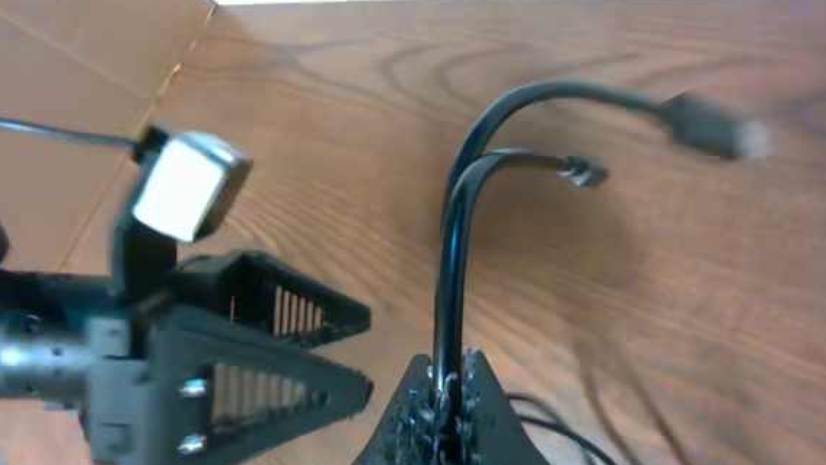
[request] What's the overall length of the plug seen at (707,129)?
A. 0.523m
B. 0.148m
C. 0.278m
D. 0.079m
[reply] D
